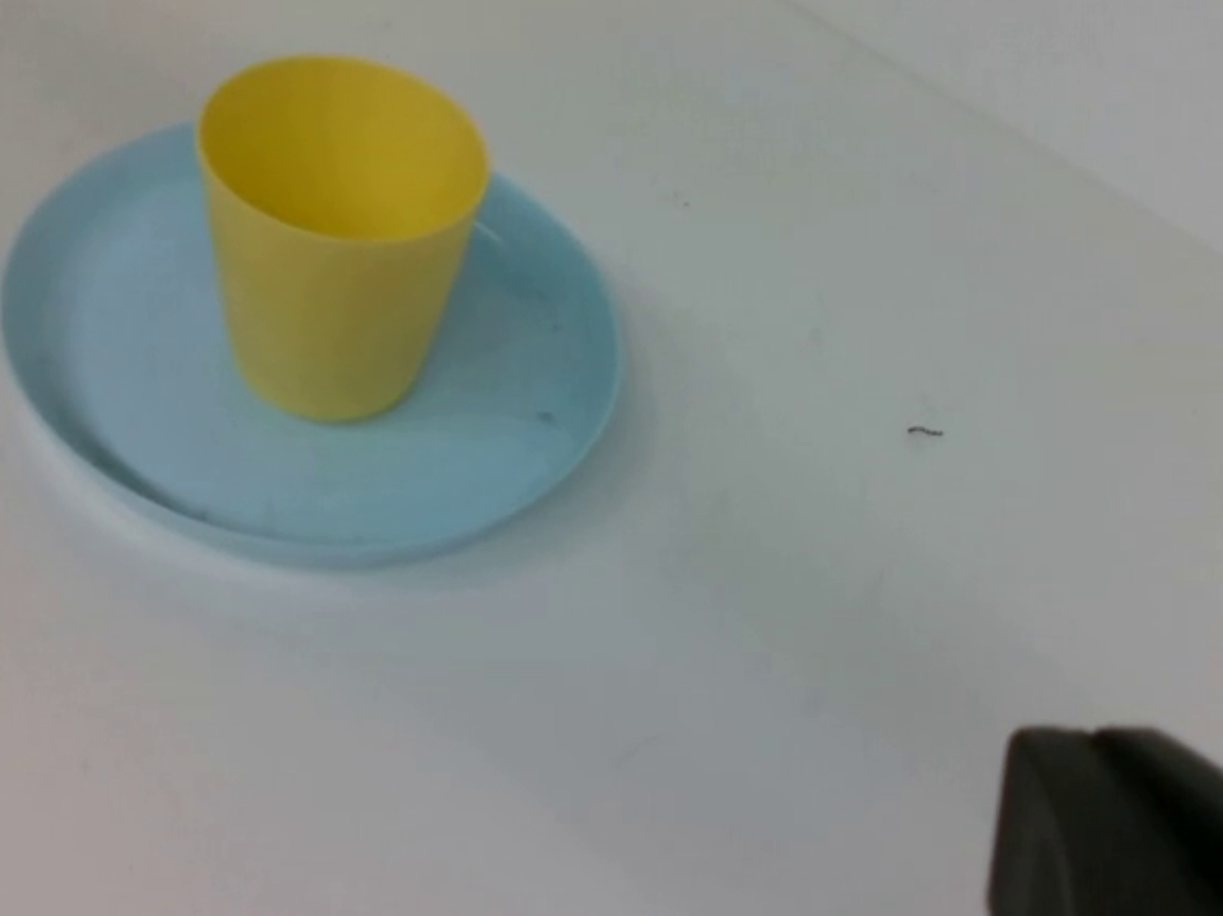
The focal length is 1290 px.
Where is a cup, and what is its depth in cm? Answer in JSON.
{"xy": [342, 168], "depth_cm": 40.5}
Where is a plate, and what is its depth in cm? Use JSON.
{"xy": [112, 333], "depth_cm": 41.0}
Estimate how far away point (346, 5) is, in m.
0.554
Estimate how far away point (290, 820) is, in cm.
32.9
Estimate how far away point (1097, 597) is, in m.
0.439
